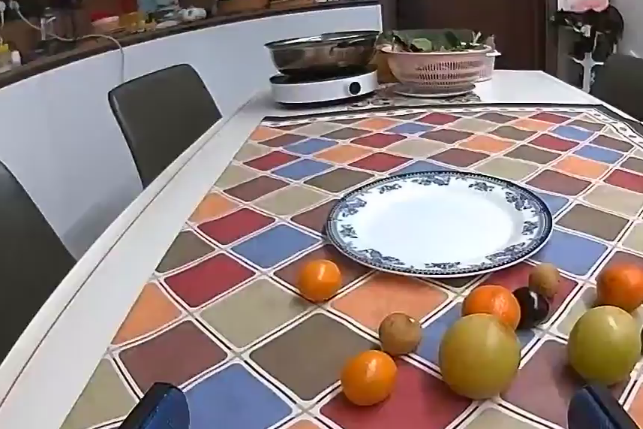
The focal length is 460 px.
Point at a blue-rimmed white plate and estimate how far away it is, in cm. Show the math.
Position in the image: (443, 222)
Edge pixels: (325, 229), (552, 218)
Size in pixels = √((552 − 325)² + (229 − 218)²) = 227 px
Real size ≈ 21.8 cm
Depth = focal length × real size ÷ size in pixels = 460 × 21.8 ÷ 227 = 44.2 cm
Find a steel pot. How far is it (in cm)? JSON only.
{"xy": [347, 48], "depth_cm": 89.1}
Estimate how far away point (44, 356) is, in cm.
31.0
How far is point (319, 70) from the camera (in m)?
0.940
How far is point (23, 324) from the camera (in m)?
0.630
